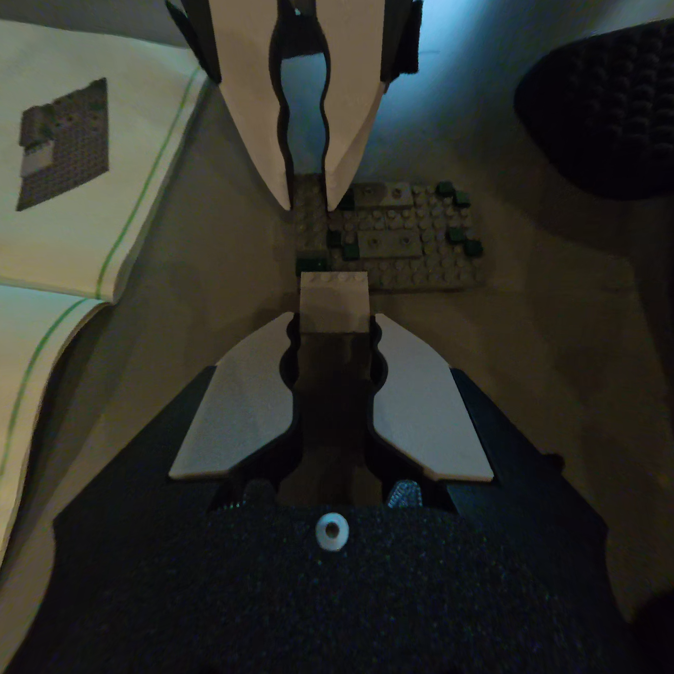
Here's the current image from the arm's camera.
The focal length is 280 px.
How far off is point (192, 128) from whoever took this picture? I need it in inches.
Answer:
7.4 inches
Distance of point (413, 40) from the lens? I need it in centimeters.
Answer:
12.8 centimeters
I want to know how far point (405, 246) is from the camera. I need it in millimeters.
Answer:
152 millimeters
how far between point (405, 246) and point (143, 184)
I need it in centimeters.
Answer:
16.0 centimeters
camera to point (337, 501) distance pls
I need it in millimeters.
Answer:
130 millimeters
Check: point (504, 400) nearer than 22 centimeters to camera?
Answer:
Yes
